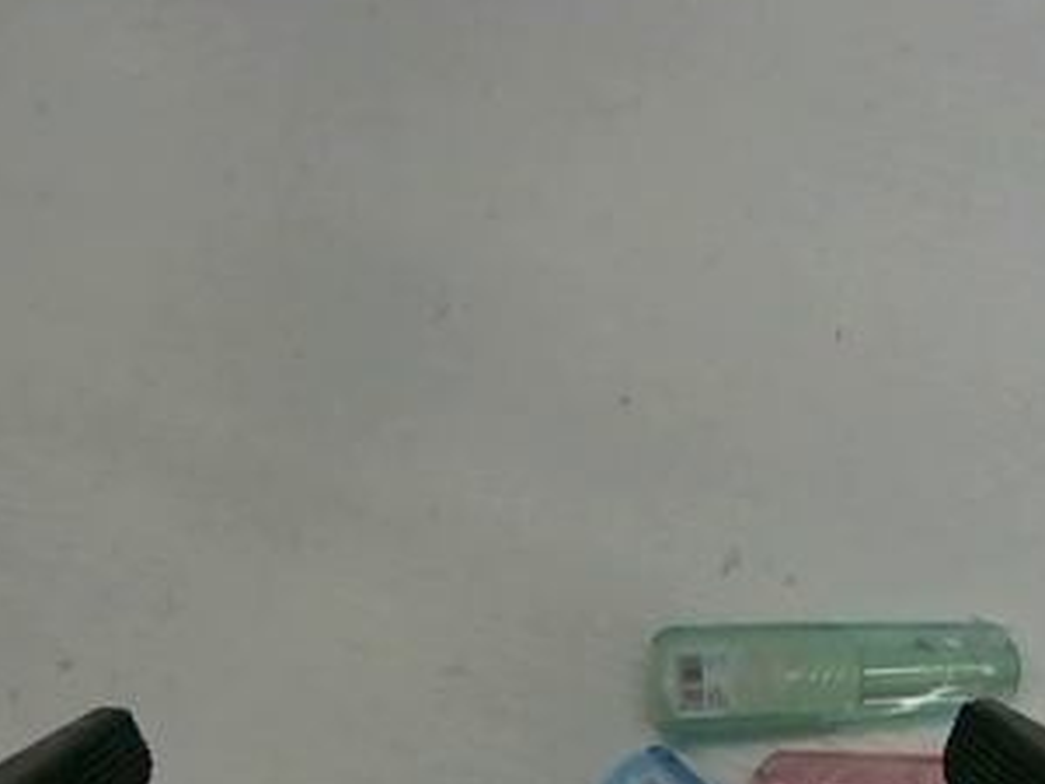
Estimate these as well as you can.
0.4 inches wide hole, the green capsule pass or not
Yes or no?
no

Work out how long the green capsule is. Measure in inches.
It measures roughly 3.3 inches.

The green capsule near (x=834, y=674) to the table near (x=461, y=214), how far in inches?
Best guess: 6.2 inches.

Which of these two is further from the camera: the green capsule, the table?
That's the table.

